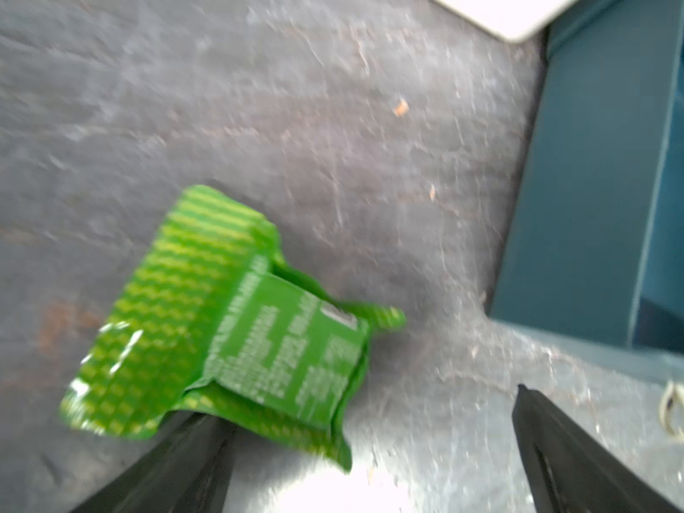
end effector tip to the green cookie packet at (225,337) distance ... 51 mm
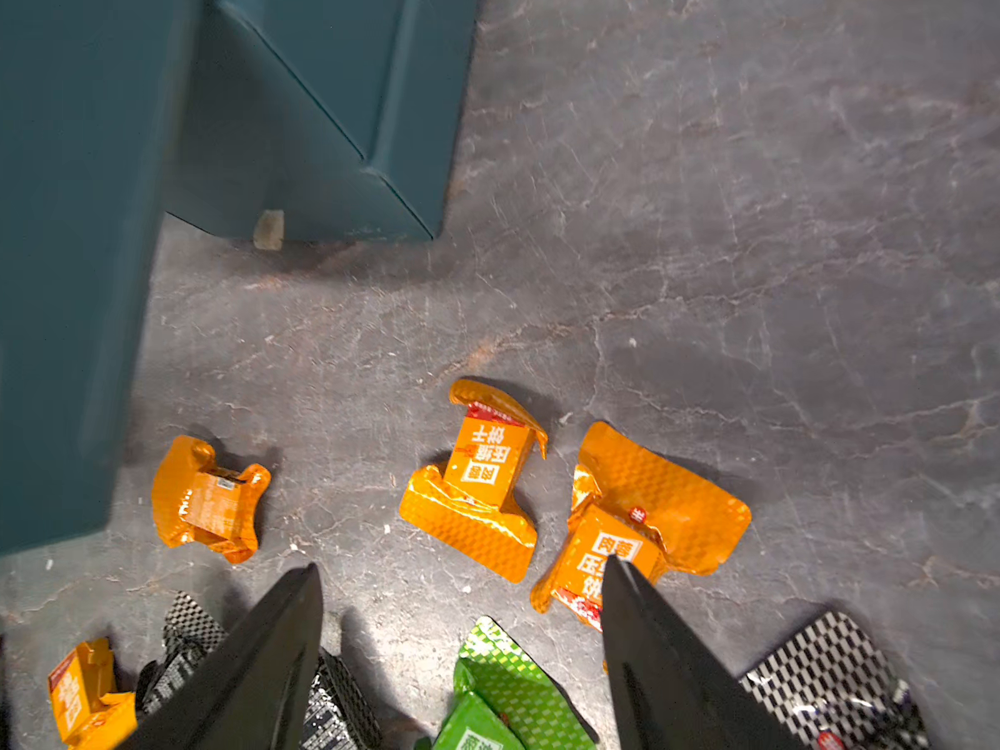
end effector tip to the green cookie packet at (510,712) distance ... 133 mm
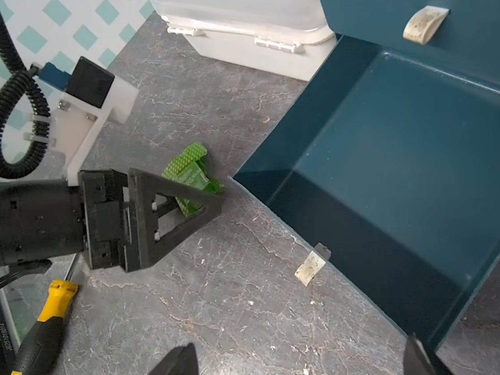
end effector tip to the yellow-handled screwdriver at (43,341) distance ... 361 mm
